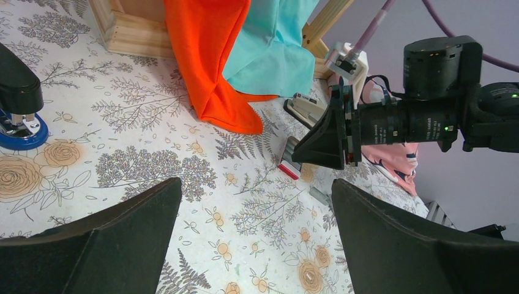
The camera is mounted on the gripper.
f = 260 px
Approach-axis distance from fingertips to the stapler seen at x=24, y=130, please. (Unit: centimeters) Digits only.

8

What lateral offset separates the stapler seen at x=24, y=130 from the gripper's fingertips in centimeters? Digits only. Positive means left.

20

